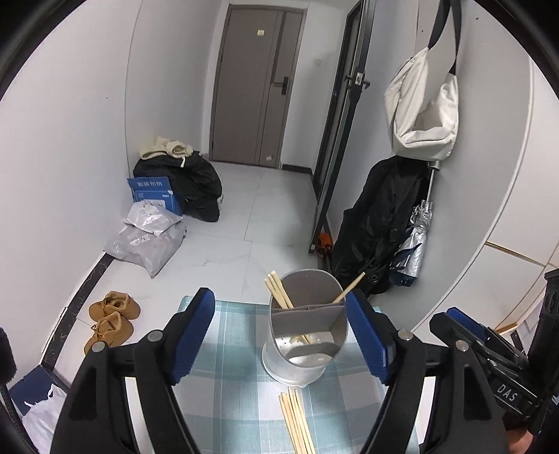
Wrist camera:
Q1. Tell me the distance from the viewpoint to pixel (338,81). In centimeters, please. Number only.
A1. 160.6

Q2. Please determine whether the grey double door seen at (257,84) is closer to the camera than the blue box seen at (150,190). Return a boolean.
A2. False

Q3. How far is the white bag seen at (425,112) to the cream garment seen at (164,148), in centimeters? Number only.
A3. 130.9

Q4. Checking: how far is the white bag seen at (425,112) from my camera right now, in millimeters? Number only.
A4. 385

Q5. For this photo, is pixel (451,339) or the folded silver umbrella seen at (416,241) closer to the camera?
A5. pixel (451,339)

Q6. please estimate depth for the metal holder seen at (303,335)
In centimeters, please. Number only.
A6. 30.2

